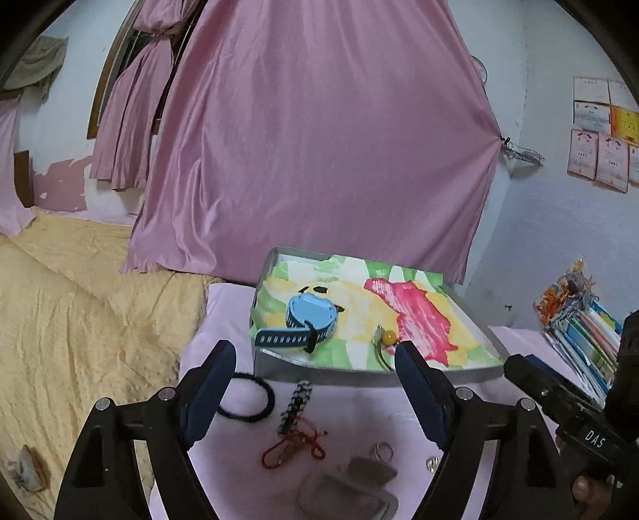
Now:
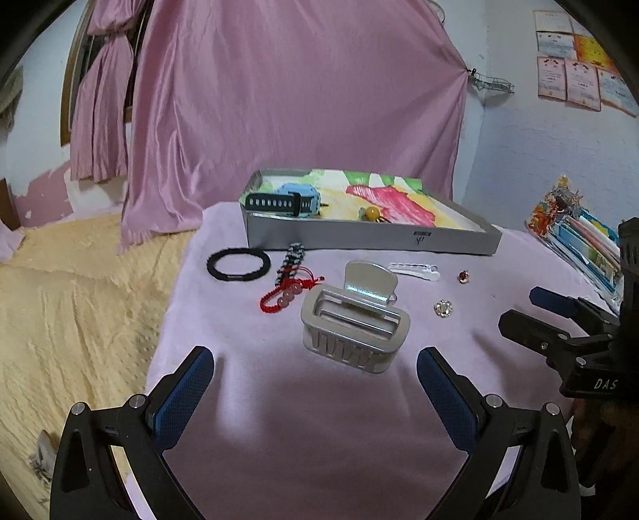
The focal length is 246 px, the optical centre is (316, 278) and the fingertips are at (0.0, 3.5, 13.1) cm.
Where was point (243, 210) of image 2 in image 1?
[252, 343]
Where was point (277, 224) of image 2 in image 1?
[287, 364]
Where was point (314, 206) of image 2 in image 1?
[330, 331]
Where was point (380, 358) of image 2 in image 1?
out of view
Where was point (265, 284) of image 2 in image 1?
[268, 430]
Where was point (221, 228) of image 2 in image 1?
[227, 329]
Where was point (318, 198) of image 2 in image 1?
[335, 317]
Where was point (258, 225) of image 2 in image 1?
[267, 360]
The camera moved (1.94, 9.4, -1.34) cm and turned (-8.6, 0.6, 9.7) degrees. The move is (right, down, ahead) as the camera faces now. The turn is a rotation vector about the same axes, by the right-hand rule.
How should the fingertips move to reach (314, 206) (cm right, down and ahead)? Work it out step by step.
In image 1: (330, 331)
Lens distortion: small
With the camera's turn undone = (330, 331) rotated by (8.6, -0.6, -9.7) degrees = (333, 291)
Parallax in y = 291 - 206 = 85 px
Pixels from centre = 291 - 278 = 13 px
Depth = (focal length * move down - pixels from centre * move ahead) / parallax = (246 * 9.4 - 13 * (-1.34)) / 85 = (2312.4 - (-17.42)) / 85 = 2329.82 / 85 = 27.4 cm
Right of the camera: about -0.2 cm
Down from the camera: about -8.3 cm
From the fingertips = (right, down, depth) - fingertips = (-0.2, -8.3, 27.4) - (0.0, 3.5, 13.1) = (-0.2, -11.8, 14.3) cm
Is that point where the fingertips would close? no
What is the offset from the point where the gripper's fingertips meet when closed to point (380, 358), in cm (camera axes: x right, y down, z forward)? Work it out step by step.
In image 1: out of view, so can't triangulate
Depth: about 12.3 cm
Right of the camera: about 3.4 cm
Down from the camera: about 4.2 cm
From the fingertips = (right, down, depth) - fingertips = (3.4, 4.2, 12.3) - (0.0, 3.5, 13.1) = (3.4, 0.7, -0.8) cm
Is that point where the fingertips would close? maybe
